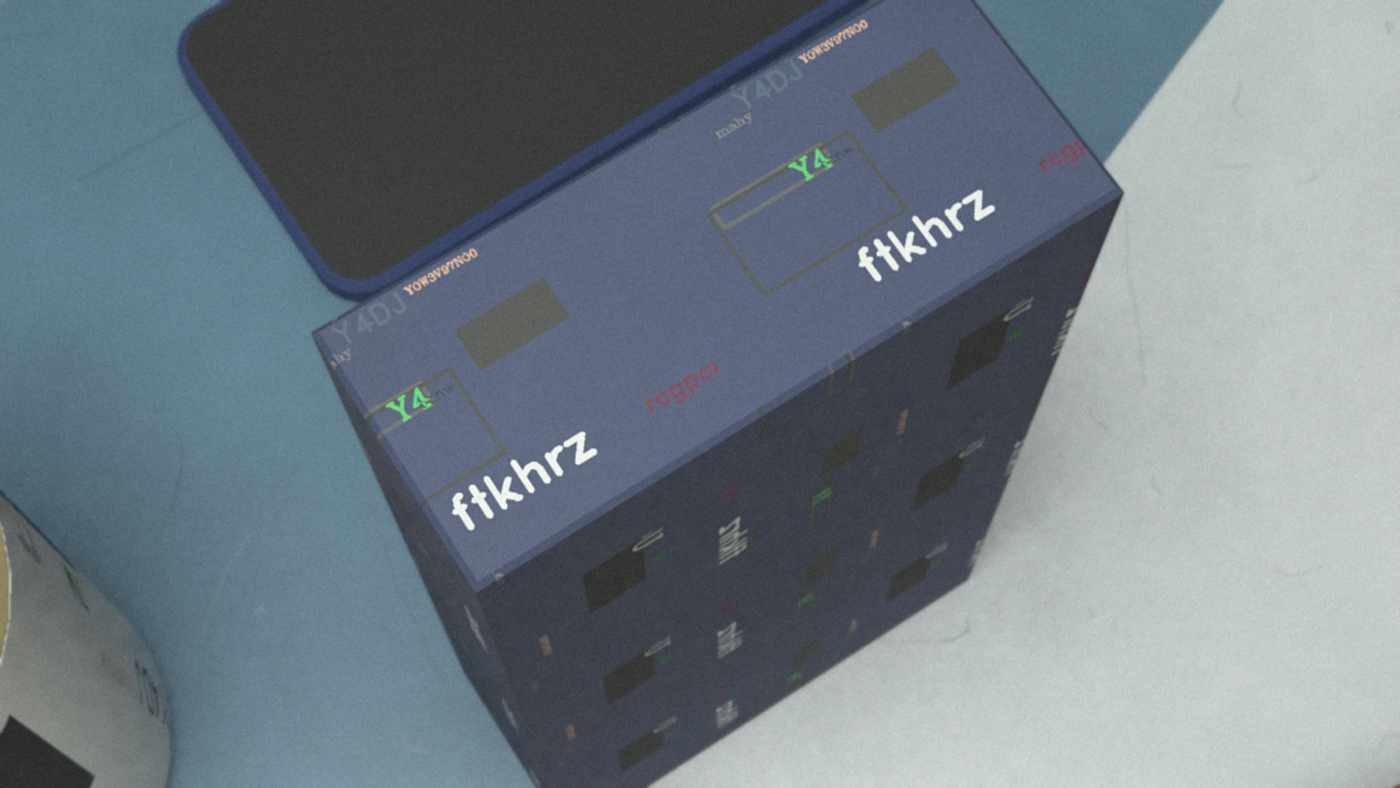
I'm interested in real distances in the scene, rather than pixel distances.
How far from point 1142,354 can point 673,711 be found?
13.0cm

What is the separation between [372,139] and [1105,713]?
177mm

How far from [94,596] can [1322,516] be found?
22.3 cm

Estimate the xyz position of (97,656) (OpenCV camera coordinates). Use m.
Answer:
(-0.095, 0.042, 0.364)

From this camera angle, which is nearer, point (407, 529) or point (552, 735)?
point (407, 529)

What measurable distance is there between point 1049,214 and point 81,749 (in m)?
0.182

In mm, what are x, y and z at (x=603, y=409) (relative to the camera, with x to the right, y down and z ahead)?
(-11, 2, 256)

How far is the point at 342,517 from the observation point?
0.431m

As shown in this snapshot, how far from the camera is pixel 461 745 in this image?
16.41 inches

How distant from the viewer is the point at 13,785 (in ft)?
1.099

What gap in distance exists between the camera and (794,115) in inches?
10.54

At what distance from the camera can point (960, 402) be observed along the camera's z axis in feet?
1.001

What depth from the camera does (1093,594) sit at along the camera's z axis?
42.6 cm

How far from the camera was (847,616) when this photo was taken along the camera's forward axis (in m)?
0.386

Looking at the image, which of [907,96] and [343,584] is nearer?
[907,96]

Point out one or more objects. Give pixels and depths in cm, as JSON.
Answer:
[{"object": "box", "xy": [731, 388], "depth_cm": 25.6}]

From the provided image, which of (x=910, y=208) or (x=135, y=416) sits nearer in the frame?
(x=910, y=208)

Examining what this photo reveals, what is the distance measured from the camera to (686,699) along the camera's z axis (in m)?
0.366
